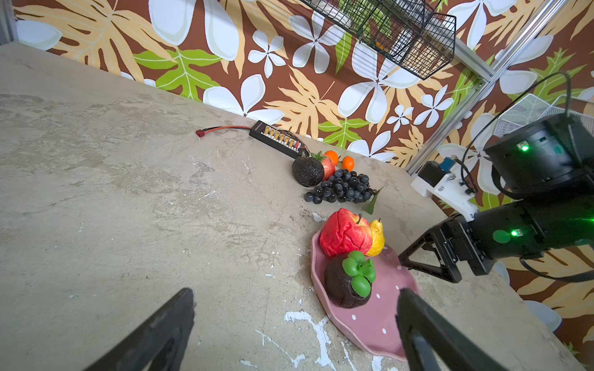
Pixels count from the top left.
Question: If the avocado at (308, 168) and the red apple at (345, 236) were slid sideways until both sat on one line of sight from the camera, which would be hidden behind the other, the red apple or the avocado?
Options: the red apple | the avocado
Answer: the avocado

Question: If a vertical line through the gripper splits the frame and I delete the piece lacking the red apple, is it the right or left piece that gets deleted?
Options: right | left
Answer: left

